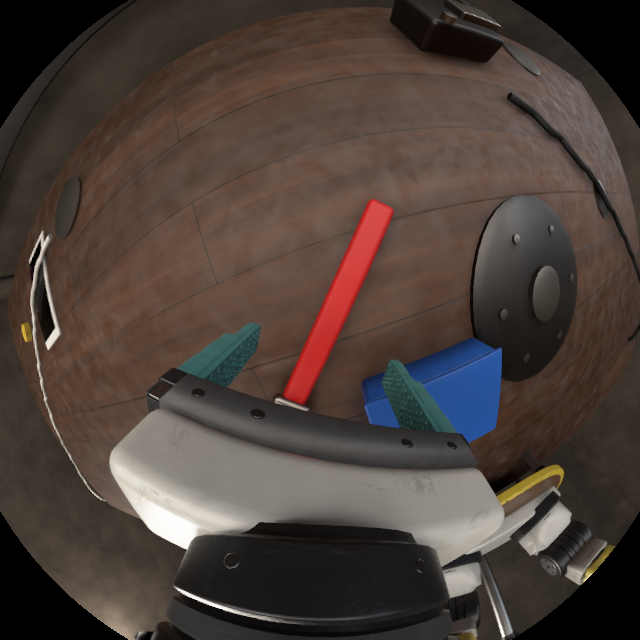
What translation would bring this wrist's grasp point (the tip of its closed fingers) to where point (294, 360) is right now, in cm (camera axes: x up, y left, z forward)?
(-2.2, 3.6, 10.1)

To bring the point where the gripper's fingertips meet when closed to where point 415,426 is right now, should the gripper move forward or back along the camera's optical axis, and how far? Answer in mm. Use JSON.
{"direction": "back", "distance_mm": 73}

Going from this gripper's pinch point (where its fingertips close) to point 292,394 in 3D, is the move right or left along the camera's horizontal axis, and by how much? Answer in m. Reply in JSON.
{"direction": "left", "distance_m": 0.039}

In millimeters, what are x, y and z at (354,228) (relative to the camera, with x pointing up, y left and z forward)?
(106, -40, 244)

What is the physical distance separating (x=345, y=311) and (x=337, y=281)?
0.115 ft

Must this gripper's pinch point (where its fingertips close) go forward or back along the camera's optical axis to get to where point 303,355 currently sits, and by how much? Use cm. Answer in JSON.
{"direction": "forward", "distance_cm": 8.5}

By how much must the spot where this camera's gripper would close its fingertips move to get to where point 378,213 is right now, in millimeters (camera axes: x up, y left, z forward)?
(149, -63, 43)

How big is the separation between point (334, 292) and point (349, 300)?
0.75 inches

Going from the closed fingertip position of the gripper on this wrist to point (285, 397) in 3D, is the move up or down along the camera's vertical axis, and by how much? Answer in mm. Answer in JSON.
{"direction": "down", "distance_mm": 73}

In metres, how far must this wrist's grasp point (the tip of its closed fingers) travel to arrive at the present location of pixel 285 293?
0.11

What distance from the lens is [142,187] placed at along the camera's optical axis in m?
0.23

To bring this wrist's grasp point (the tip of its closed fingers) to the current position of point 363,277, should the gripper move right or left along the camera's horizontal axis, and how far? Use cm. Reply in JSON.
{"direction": "right", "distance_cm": 4.6}

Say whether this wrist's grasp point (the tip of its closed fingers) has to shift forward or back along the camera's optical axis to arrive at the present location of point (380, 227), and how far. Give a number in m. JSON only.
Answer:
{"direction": "forward", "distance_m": 0.047}

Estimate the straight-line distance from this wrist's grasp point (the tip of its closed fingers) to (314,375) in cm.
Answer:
9.9

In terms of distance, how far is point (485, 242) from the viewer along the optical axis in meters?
0.23

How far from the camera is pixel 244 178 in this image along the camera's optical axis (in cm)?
23.2

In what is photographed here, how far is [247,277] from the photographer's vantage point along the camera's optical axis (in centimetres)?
26.1

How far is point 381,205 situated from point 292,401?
26.5cm

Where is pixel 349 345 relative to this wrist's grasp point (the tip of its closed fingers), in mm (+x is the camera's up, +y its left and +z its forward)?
(-2, -34, 94)

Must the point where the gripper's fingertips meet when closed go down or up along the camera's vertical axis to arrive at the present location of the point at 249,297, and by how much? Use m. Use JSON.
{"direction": "up", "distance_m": 0.057}
